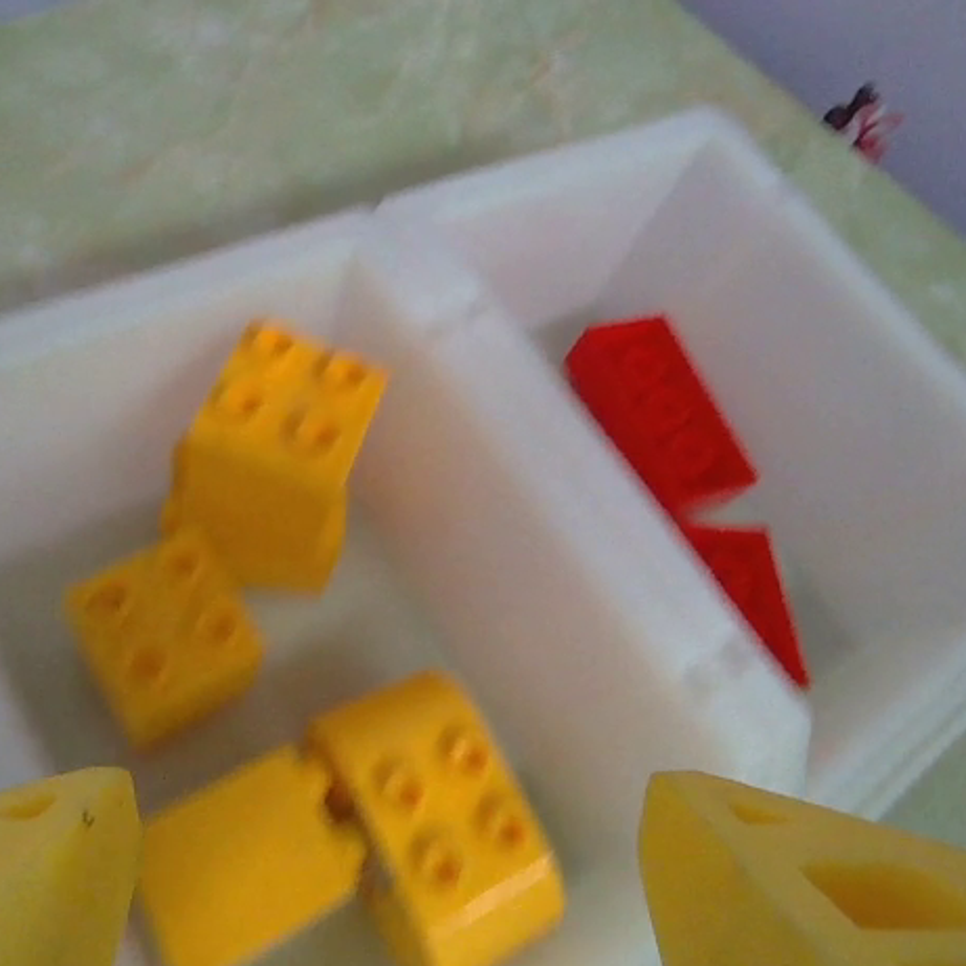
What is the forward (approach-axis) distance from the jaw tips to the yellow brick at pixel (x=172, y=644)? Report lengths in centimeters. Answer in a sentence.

Moving straight along its axis, the tool tip reaches the level of the yellow brick at pixel (x=172, y=644) after 6.4 cm.

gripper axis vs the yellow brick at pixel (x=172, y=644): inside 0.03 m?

no

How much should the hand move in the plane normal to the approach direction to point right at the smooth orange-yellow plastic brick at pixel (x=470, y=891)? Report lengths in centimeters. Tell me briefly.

Go 1.6 cm right and 7.3 cm down.

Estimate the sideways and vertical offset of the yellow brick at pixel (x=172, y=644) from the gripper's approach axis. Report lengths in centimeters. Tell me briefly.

Go 4.5 cm left and 3.6 cm down.

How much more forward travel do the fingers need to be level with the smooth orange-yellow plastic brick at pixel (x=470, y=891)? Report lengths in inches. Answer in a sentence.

Along the gripper's pointing direction, the smooth orange-yellow plastic brick at pixel (x=470, y=891) lies ahead of the fingertips by 1.4 in.

